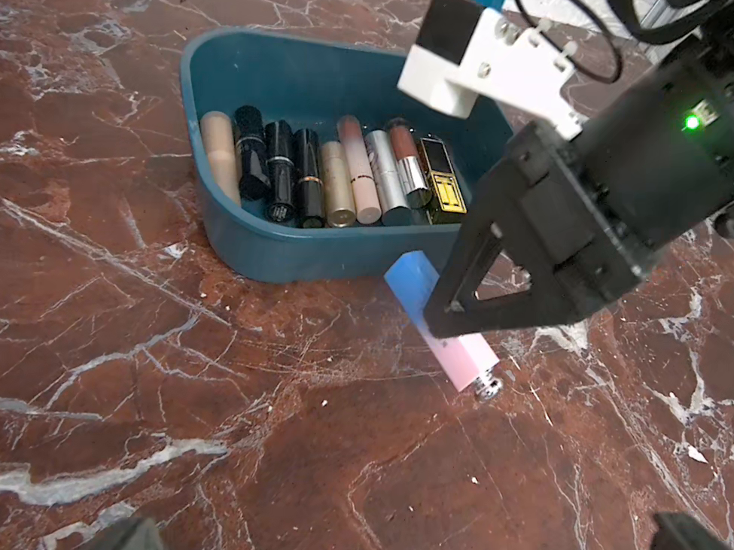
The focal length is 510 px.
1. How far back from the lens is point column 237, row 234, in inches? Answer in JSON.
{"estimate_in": 10.7}
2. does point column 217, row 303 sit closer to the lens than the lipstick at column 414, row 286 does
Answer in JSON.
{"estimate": false}
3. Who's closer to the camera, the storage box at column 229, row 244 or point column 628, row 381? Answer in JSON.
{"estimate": "storage box at column 229, row 244"}
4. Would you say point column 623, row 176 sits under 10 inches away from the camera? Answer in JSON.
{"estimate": true}
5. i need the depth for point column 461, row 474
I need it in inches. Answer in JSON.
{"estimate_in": 11.7}
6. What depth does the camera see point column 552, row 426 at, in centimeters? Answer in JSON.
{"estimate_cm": 33.6}
